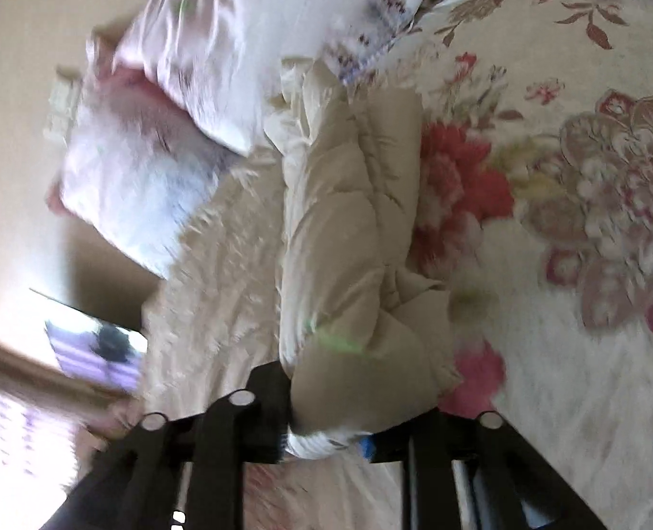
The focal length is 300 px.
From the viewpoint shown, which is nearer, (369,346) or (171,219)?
(369,346)

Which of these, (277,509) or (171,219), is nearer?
(277,509)

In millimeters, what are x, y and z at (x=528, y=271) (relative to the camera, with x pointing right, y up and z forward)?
(81, -2, 98)

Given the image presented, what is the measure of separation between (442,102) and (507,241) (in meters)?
0.14

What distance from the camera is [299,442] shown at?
0.258 ft

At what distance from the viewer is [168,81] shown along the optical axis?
1.110ft

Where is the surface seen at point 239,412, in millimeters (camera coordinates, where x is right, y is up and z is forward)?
(-23, -39, 70)

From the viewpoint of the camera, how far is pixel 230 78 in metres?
0.31

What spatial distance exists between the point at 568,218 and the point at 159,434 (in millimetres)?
165

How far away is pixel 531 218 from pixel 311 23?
306 mm

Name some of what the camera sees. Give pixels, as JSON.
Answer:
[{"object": "floral bedspread", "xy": [586, 199]}]

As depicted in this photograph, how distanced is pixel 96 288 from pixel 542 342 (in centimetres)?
121.9

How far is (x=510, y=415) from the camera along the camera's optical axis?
8.0 cm

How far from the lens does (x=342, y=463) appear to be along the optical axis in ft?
0.41

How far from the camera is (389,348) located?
0.07 metres

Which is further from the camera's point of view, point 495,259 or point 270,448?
point 495,259

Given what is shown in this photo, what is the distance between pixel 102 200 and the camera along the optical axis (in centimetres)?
47.7

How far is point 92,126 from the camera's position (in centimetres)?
37.5
